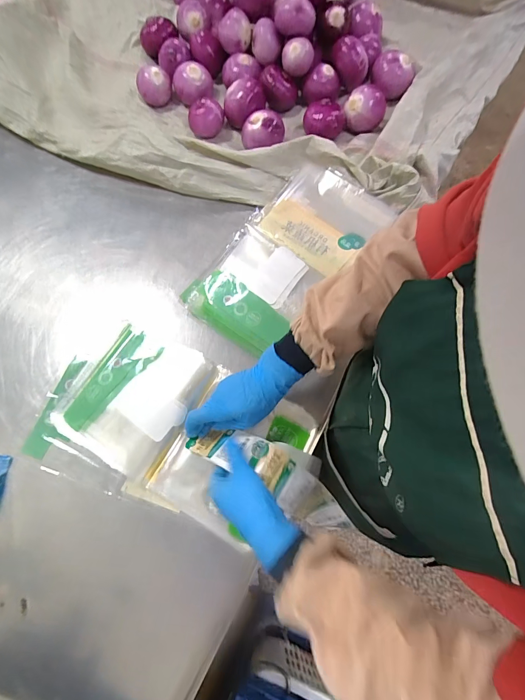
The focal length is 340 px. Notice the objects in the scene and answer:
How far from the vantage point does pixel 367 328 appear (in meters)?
0.411

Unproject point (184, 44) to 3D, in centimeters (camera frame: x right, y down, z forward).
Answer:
(-16.7, -65.5, 71.0)

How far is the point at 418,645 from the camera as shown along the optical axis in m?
0.285

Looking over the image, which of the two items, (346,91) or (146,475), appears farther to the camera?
(346,91)

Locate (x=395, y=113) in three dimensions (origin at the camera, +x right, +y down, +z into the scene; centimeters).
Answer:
(24.5, -43.8, 61.5)

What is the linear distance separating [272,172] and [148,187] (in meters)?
0.251

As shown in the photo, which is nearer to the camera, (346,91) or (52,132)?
(52,132)

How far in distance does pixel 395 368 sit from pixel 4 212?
2.558 ft

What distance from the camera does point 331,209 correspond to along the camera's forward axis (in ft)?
2.096

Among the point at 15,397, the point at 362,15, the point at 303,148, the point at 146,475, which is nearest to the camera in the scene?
the point at 146,475

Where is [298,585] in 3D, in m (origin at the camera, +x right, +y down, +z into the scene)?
(0.033, 0.216, 0.314)

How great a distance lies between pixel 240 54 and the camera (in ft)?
2.251

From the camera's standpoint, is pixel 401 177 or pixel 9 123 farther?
pixel 9 123

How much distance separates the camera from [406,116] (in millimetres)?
622

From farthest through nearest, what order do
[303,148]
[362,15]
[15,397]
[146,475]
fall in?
[362,15], [303,148], [15,397], [146,475]

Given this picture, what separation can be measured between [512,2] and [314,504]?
3.877ft

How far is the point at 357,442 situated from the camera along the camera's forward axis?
434 mm

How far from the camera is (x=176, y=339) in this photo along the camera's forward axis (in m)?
0.574

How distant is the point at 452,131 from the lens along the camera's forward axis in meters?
0.634

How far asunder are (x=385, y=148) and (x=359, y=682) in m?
0.752

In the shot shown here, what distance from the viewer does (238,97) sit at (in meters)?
0.670

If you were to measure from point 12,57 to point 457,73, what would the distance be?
87.8 cm

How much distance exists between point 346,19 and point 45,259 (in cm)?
76.6
